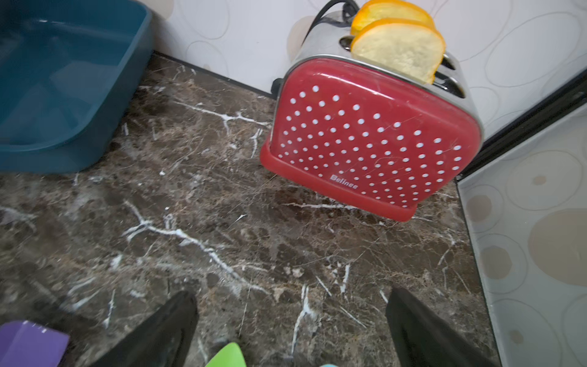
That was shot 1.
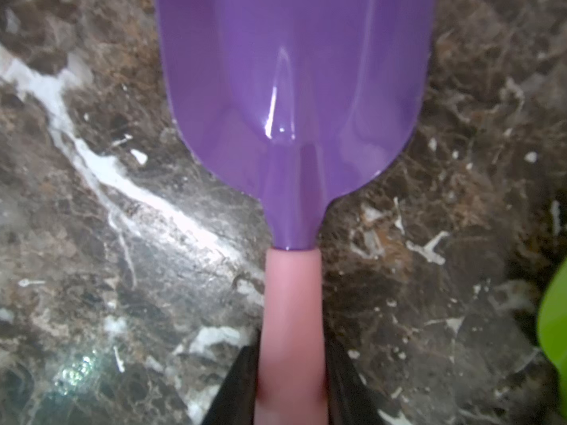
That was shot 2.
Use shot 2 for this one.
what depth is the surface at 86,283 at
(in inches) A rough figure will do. The surface at 86,283 sits about 4 inches away.
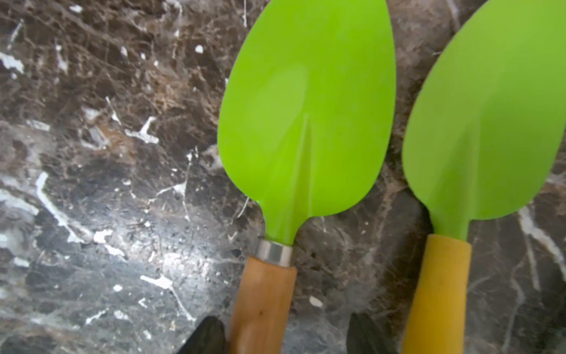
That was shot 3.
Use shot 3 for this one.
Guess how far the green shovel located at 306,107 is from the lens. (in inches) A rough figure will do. The camera is 4 inches from the green shovel located at 306,107.
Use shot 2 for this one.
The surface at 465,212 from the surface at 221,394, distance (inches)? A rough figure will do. Around 4 inches, point to point.
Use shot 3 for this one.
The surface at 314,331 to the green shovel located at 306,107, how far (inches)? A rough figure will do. Straight line: 4 inches.
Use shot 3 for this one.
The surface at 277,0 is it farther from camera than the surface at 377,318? no
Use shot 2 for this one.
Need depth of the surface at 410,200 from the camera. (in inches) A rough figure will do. 3 inches.
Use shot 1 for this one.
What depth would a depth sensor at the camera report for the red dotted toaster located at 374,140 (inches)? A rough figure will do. It's about 10 inches away.
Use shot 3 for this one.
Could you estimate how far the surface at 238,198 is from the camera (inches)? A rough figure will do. Approximately 5 inches.
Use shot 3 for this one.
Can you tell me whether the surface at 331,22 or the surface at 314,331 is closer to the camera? It's the surface at 331,22.
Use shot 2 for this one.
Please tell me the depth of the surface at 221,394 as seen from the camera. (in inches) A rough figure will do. I'd estimate 3 inches.
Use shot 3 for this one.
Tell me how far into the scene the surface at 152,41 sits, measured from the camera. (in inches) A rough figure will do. It's roughly 4 inches from the lens.
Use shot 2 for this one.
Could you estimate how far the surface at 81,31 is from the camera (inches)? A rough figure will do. Looks like 3 inches.
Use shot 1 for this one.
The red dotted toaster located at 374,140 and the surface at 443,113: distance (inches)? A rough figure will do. The distance is about 3 inches.
